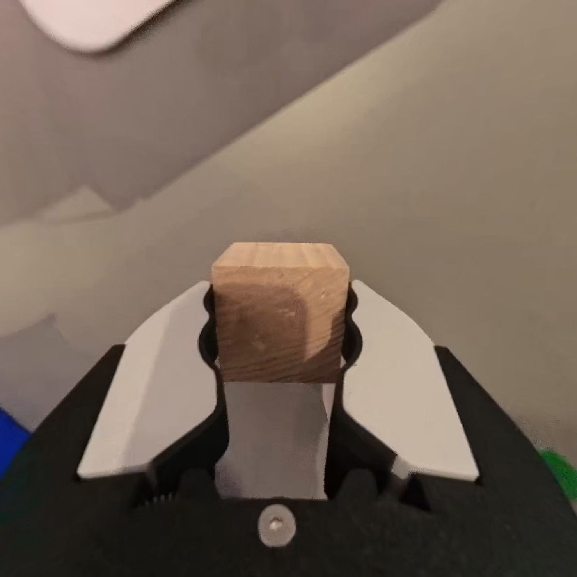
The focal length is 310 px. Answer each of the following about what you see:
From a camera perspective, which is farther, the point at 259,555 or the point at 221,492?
the point at 221,492

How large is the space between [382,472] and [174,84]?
19.9 centimetres

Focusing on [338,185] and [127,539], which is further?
[338,185]

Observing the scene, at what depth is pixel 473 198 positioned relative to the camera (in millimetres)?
194

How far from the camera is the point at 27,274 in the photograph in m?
0.194

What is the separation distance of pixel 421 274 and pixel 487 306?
0.170 ft

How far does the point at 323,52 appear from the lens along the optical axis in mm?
172

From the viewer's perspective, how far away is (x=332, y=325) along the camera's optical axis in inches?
4.76

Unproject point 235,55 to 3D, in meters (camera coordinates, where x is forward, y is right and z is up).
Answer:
(0.171, -0.028, 0.120)

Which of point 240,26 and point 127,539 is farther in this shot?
point 240,26

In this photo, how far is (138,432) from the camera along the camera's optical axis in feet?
0.211

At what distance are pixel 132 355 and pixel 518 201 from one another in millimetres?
223

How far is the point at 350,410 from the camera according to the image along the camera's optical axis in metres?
0.070

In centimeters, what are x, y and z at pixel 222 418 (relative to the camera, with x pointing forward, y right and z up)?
(7.0, -1.5, -3.0)

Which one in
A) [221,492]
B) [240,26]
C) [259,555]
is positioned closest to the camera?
[259,555]

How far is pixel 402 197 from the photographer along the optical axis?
0.192 meters

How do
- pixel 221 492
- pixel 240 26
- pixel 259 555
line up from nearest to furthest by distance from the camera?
1. pixel 259 555
2. pixel 240 26
3. pixel 221 492

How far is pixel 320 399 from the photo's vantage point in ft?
0.740

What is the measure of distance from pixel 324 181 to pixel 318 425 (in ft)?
0.561

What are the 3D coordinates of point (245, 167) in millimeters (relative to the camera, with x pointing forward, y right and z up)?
(185, -25, 68)

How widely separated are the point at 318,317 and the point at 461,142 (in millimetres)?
143

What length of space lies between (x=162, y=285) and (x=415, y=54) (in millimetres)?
192

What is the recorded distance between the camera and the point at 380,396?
7.4 cm
